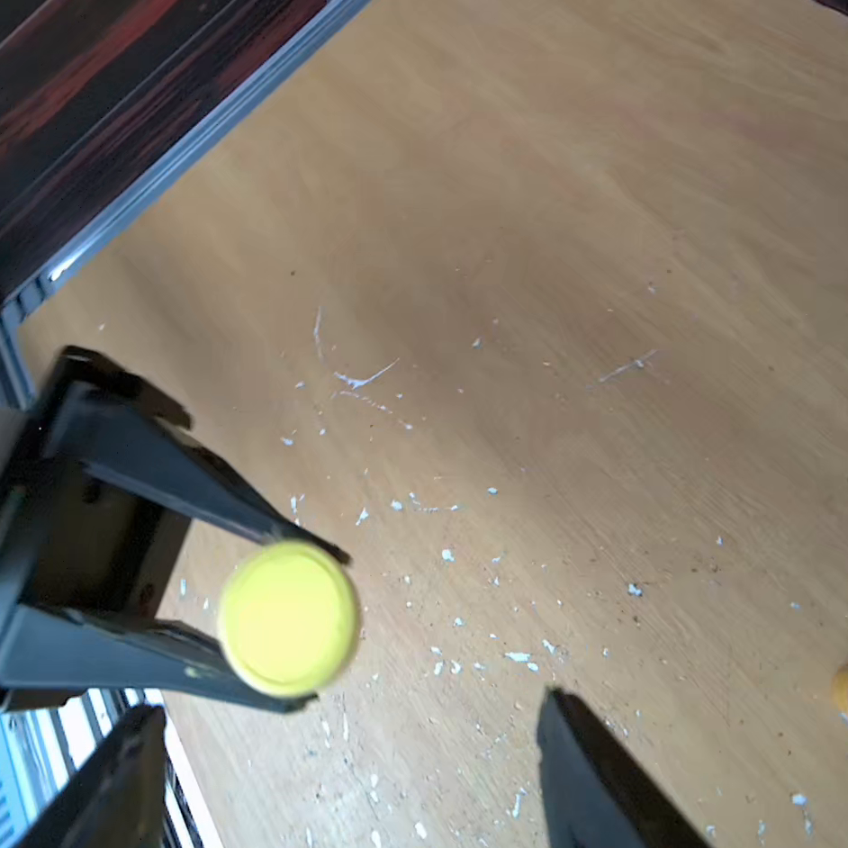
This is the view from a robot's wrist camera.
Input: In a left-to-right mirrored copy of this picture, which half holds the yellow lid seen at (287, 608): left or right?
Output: right
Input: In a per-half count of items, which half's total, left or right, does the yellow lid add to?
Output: left
